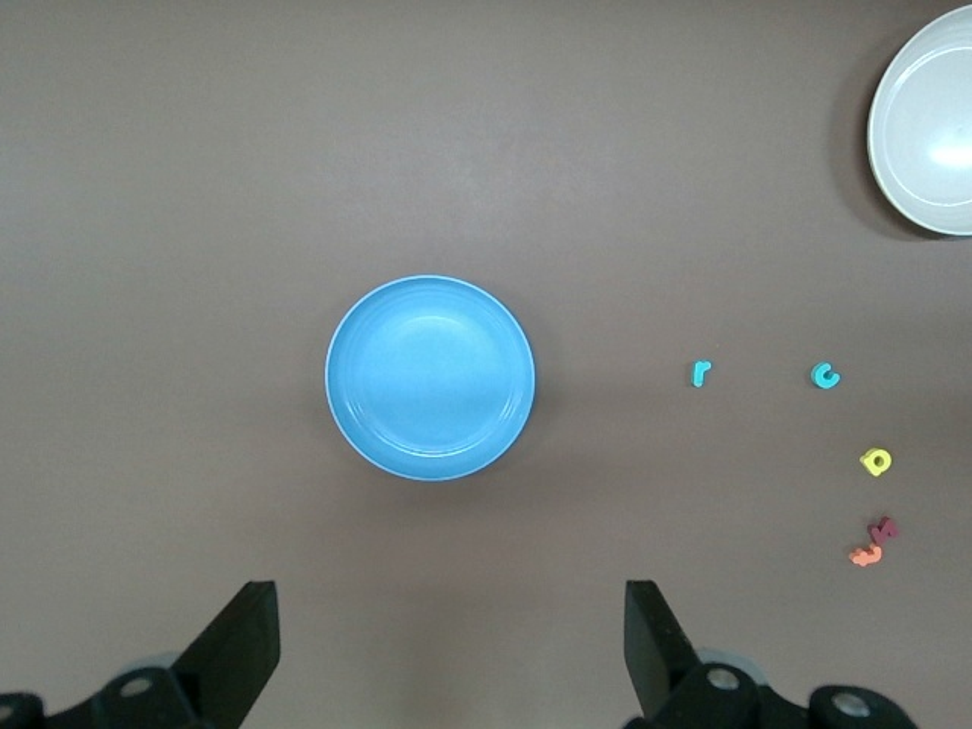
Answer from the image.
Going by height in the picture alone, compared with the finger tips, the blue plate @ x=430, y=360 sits higher.
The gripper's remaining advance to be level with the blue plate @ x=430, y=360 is 0.410 meters.
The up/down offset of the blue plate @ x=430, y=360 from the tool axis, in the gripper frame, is 0.036 meters up.
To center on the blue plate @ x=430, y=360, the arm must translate left.
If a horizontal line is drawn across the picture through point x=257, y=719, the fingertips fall above it.
